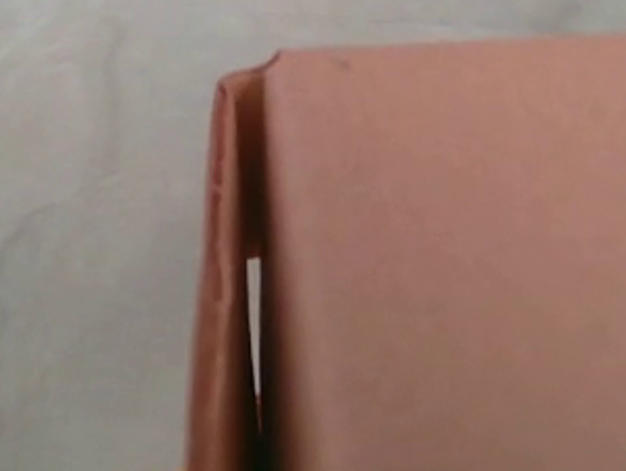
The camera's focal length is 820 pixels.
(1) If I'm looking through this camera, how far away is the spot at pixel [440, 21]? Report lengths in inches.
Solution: About 7.9 in.
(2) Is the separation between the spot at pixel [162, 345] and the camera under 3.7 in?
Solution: No.
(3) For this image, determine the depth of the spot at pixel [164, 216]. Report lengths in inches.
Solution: About 7.6 in.
